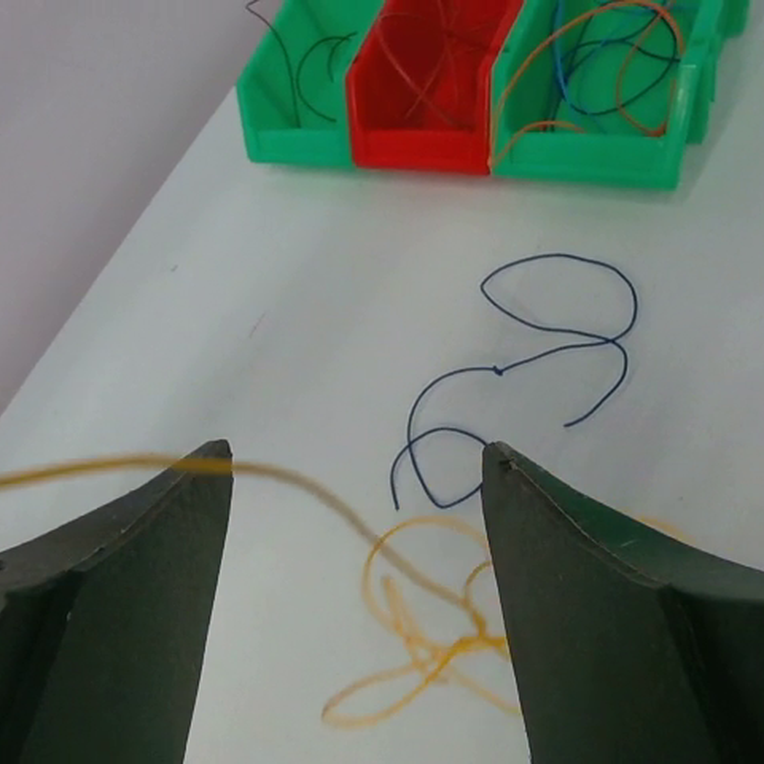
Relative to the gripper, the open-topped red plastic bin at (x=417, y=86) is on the right.
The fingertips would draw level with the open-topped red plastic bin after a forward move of 42.7 cm.
